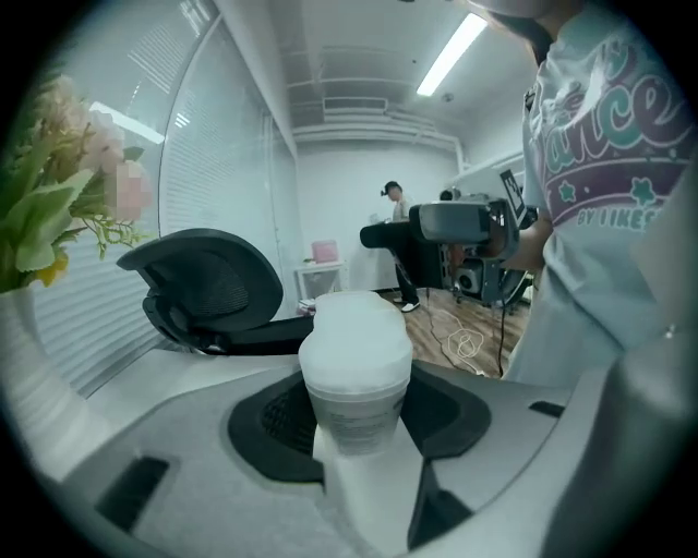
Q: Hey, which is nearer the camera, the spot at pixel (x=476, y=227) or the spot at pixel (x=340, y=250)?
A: The spot at pixel (x=476, y=227), I think.
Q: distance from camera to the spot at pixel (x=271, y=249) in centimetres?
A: Looks like 123 centimeters.
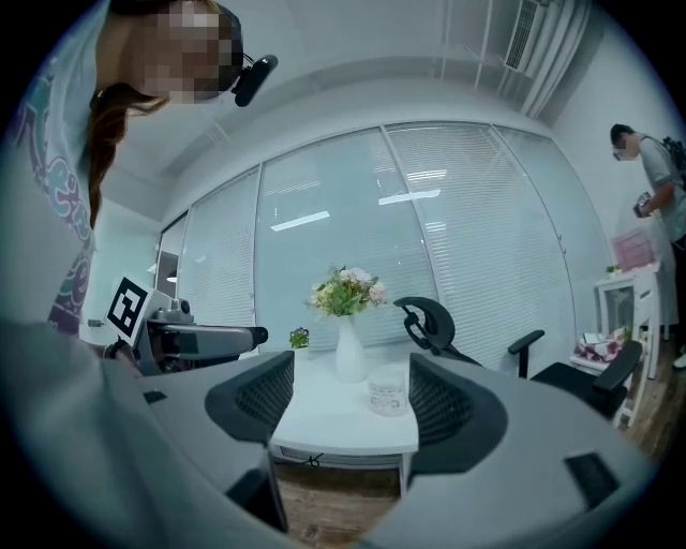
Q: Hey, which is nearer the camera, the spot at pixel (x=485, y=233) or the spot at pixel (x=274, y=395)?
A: The spot at pixel (x=274, y=395), I think.
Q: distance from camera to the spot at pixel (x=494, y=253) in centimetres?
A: Looks like 73 centimeters.
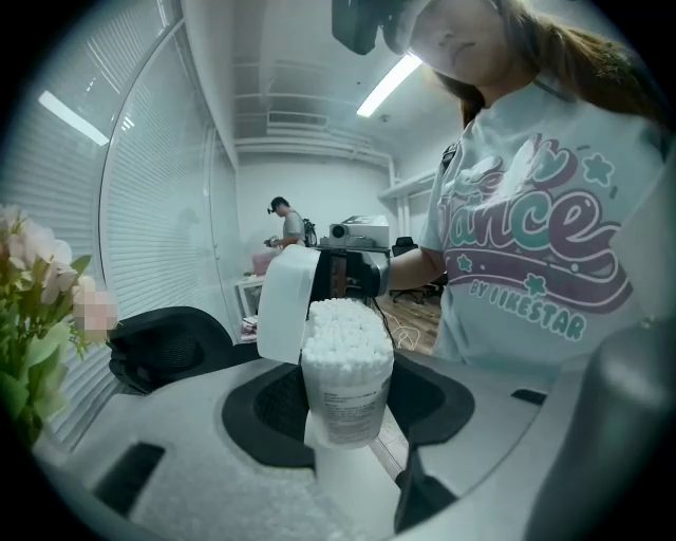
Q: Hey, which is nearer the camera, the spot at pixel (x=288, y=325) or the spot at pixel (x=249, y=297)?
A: The spot at pixel (x=288, y=325), I think.
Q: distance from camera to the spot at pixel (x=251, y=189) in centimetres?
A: Looks like 216 centimeters.
